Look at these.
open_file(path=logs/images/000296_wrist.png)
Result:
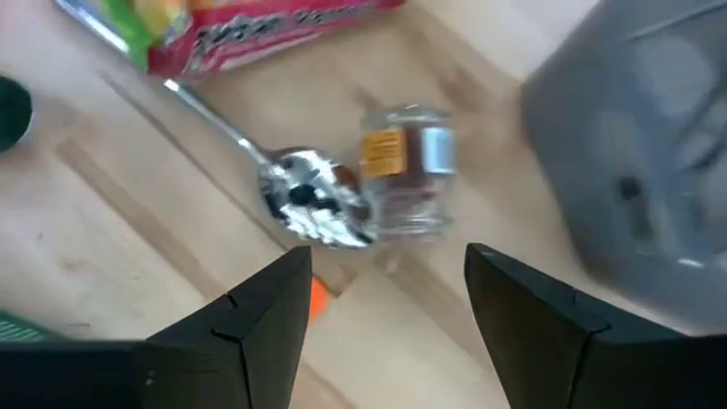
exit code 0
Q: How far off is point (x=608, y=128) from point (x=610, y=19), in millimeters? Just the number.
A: 37
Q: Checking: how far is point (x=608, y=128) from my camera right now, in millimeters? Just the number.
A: 135
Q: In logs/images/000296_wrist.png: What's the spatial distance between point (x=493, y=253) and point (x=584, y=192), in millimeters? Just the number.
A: 92
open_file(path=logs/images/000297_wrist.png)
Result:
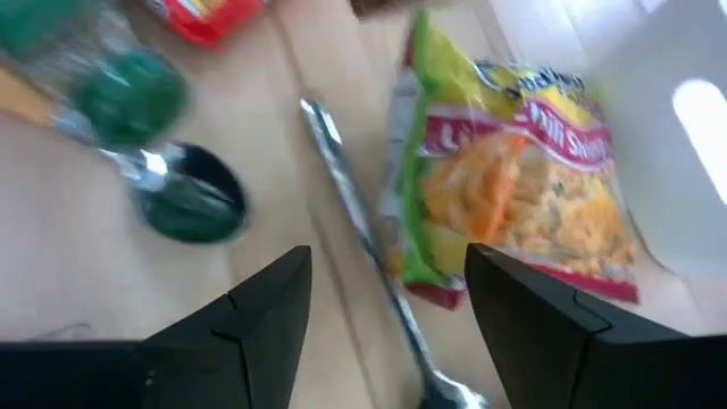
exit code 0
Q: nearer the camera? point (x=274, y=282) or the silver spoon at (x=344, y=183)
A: point (x=274, y=282)
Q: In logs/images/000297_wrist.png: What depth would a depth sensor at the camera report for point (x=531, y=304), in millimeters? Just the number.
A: 73
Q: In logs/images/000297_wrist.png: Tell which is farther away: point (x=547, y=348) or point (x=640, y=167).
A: point (x=640, y=167)
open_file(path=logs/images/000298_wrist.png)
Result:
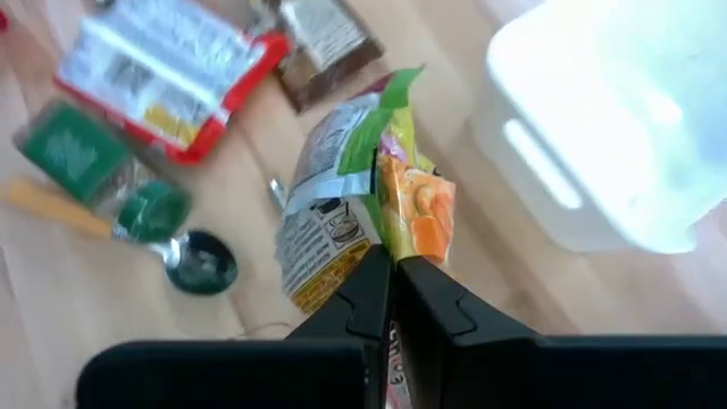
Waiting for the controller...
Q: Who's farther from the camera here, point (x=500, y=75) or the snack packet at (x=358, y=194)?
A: point (x=500, y=75)
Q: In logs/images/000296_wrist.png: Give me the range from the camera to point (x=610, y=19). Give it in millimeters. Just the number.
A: 125
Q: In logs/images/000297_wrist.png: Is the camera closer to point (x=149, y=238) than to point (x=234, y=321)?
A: No.
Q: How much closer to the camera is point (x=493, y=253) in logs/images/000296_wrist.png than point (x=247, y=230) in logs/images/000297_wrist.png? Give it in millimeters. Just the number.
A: 73
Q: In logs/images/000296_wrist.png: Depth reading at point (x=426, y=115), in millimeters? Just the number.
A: 156
